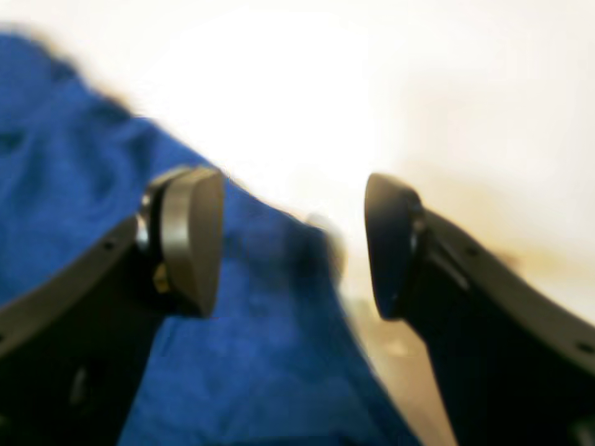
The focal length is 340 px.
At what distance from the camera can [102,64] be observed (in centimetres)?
22.4

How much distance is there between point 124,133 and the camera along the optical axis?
22.7 centimetres

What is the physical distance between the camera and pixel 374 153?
19.0 centimetres

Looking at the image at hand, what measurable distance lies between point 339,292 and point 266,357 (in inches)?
2.49

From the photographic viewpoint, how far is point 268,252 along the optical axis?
0.690 feet

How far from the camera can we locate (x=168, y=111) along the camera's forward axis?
0.22m

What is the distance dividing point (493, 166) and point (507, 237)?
0.04m

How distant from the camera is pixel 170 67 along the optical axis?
0.21 m

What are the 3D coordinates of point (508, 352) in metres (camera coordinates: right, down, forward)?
(0.036, 0.022, 0.059)

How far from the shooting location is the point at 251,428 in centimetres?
21.9

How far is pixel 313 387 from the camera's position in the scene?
0.21 meters

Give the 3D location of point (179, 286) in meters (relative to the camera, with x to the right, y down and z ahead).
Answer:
(-0.030, 0.016, 0.085)

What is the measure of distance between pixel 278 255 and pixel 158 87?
13.2cm

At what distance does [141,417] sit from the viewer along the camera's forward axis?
9.40 inches

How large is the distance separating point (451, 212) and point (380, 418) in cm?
12.8

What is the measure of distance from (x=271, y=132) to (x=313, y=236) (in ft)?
0.22

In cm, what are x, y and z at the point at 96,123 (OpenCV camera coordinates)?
(-13.9, -6.9, 23.1)

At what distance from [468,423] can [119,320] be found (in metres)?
0.08
